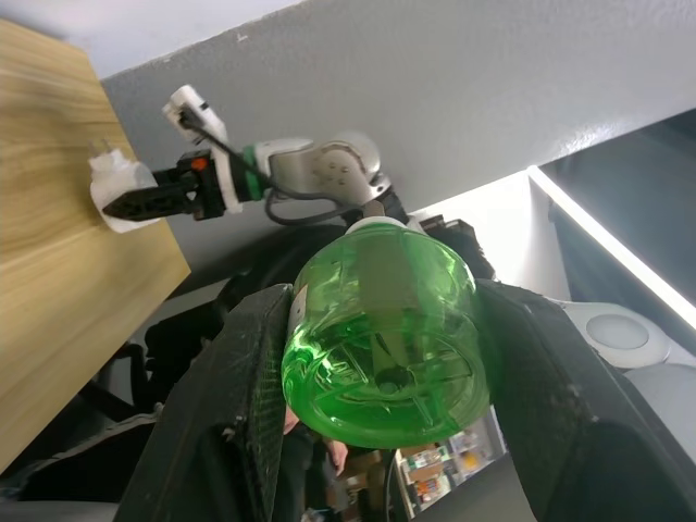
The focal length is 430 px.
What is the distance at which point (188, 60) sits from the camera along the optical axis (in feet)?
2.234

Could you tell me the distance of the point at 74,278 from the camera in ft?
1.105

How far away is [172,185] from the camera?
395 millimetres

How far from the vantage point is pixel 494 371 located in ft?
0.269

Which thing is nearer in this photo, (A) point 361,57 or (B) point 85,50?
(B) point 85,50

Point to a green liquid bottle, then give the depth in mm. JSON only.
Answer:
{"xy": [381, 332], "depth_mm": 77}

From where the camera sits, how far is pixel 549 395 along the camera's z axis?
0.065 metres

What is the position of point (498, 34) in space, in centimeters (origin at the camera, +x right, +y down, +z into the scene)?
(26.8, -38.9, 74.7)

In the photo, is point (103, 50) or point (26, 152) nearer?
point (26, 152)

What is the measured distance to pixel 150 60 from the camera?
0.666 meters

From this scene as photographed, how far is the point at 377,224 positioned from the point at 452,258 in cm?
2.4

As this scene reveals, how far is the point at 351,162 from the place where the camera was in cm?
40.0

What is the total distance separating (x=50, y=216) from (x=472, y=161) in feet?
2.595

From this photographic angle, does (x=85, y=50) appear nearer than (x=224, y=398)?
No

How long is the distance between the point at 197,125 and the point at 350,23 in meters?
0.423

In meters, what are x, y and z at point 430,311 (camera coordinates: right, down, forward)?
(0.015, 0.009, 0.076)

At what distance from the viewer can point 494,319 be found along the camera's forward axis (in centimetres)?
8.4

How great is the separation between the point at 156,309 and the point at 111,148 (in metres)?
0.184
